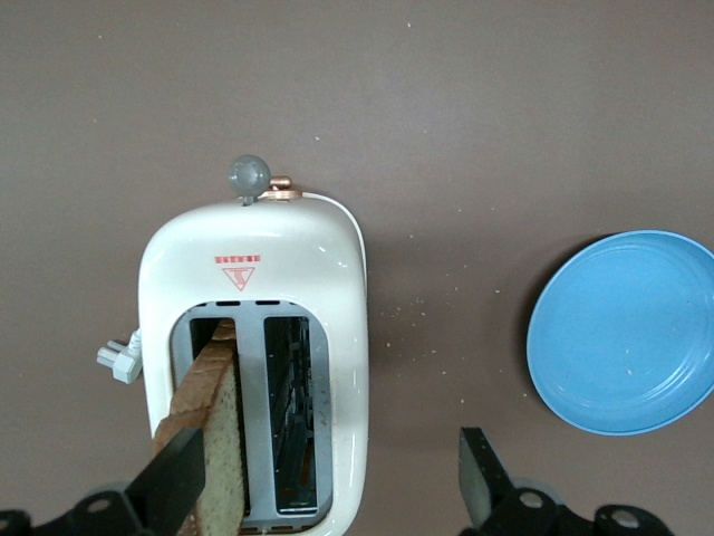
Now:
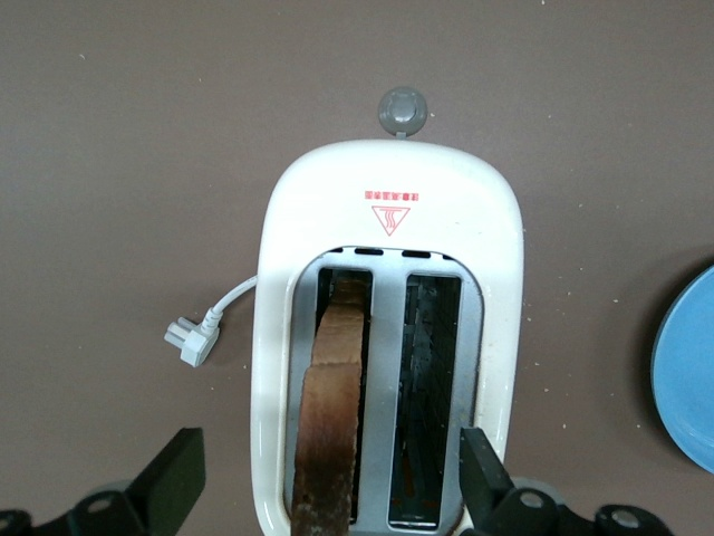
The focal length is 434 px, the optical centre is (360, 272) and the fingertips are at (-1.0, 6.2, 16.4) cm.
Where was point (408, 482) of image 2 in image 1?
[305, 472]
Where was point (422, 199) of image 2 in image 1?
[263, 259]
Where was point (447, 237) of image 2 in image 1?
[289, 287]
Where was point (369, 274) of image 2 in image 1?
[232, 320]
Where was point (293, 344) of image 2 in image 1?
[176, 383]
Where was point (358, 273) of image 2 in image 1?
[224, 319]
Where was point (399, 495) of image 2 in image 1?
[294, 485]
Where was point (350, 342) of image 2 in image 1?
[204, 389]
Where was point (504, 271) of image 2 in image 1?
[341, 309]
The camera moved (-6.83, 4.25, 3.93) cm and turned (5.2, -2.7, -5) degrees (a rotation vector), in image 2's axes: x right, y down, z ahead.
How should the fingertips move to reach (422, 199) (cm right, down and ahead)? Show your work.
In image 1: (263, 259)
Lens distortion: small
Without the rotation = (263, 259) rotated by (-5.2, 2.7, 5) degrees = (284, 291)
Disparity in x = 284 - 422 = -138 px
Pixels from centre = 284 - 360 = -76 px
Depth = (focal length × move right - pixels from centre × move ahead) / disparity = (434 × (-6.83) - (-76) × 3.93) / (-138) = (-2964.22 - (-298.68)) / (-138) = -2665.54 / (-138) = 19.3 cm
Right of the camera = (x - centre x) × depth / focal length = (422 - 360) × 19.3 / 434 = 2.8 cm
Down from the camera = (y - centre y) × depth / focal length = (199 - 272) × 19.3 / 434 = -3.2 cm
From the fingertips = (right, down, depth) - fingertips = (2.8, -3.2, 19.3) - (-1.0, 6.2, 16.4) = (3.8, -9.4, 2.9) cm
Between the fingers? no
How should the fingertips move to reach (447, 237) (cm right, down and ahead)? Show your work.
In image 1: (289, 287)
Lens distortion: small
Without the rotation = (289, 287) rotated by (-5.2, 2.7, 5) degrees = (307, 321)
Disparity in x = 307 - 447 = -140 px
Pixels from centre = 307 - 360 = -53 px
Depth = (focal length × move right - pixels from centre × move ahead) / disparity = (434 × (-6.83) - (-53) × 3.93) / (-140) = (-2964.22 - (-208.29)) / (-140) = -2755.93 / (-140) = 19.7 cm
Right of the camera = (x - centre x) × depth / focal length = (447 - 360) × 19.7 / 434 = 3.9 cm
Down from the camera = (y - centre y) × depth / focal length = (237 - 272) × 19.7 / 434 = -1.6 cm
From the fingertips = (right, down, depth) - fingertips = (3.9, -1.6, 19.7) - (-1.0, 6.2, 16.4) = (4.9, -7.8, 3.3) cm
Between the fingers? no
